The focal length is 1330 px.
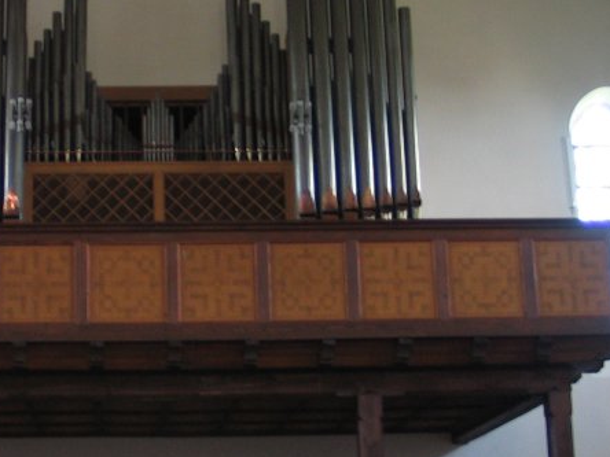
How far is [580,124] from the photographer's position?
675 inches

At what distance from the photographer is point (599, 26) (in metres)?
17.2

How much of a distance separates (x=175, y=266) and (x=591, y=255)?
387cm

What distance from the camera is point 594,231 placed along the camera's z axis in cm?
1278

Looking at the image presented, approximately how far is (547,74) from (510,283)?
16.7 ft

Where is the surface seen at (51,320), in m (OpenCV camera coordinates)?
(-2.30, 0.83, 11.88)

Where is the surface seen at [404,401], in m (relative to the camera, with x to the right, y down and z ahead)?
(1.03, 1.80, 13.95)

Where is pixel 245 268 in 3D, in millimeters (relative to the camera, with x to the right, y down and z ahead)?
(-552, 367, 12247)

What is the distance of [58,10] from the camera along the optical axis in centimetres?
1597

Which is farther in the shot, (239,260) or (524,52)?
(524,52)

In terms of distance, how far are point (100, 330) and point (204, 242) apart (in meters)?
1.27

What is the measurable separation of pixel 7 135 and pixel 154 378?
3.13 meters

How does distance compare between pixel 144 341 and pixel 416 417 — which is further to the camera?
pixel 416 417

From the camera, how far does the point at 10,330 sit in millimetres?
11753

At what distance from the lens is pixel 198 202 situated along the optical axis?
1456 centimetres

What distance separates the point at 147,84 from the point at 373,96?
10.3 feet

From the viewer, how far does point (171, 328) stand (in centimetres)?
1194

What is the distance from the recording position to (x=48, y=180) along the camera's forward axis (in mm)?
14354

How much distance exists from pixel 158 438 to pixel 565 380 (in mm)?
5063

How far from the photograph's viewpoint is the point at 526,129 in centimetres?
1666
